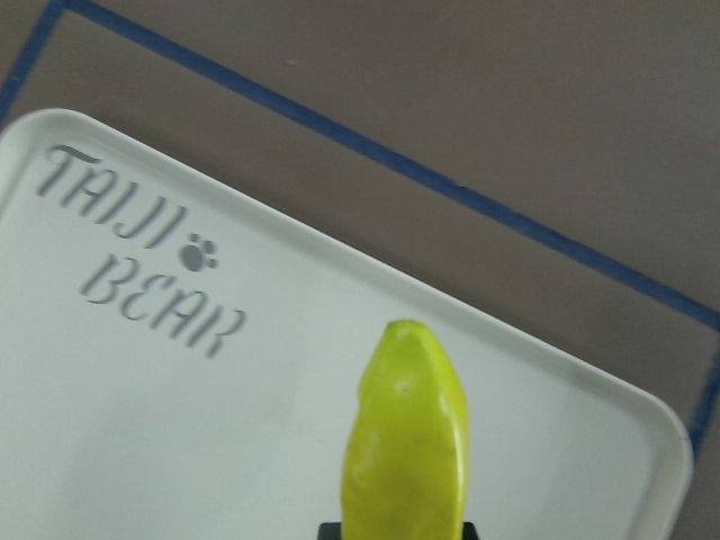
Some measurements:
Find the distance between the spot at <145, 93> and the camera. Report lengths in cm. 28.2
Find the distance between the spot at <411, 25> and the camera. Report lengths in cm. 28.8
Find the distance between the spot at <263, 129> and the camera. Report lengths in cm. 28.2
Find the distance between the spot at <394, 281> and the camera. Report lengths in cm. 27.3
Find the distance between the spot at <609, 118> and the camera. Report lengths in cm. 28.7
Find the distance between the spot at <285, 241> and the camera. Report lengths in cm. 27.6
